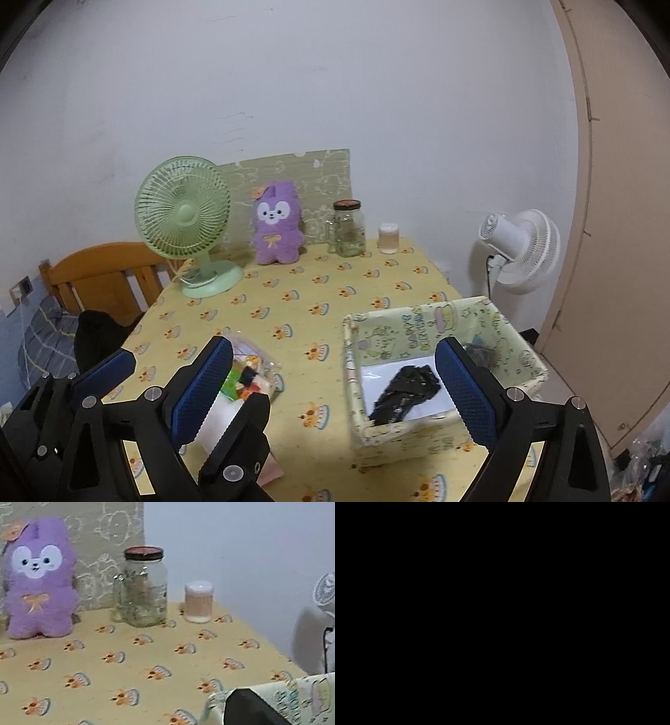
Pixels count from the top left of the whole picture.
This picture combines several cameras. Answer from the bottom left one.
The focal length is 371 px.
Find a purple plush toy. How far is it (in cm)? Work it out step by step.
Position in the image: (41, 578)
Opposite edges: (5, 580), (73, 576)
Apparent span = √((73 − 5)² + (580 − 576)²) = 68 px
True span ≈ 12.6 cm
Depth = focal length × true span ÷ apparent span = 371 × 12.6 ÷ 68 = 68.7 cm
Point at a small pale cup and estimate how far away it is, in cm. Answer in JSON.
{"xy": [198, 600], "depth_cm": 70.0}
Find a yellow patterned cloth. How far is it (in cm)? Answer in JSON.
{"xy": [89, 695], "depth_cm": 49.7}
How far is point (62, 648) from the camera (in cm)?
62.0
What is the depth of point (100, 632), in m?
0.681
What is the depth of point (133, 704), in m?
0.476
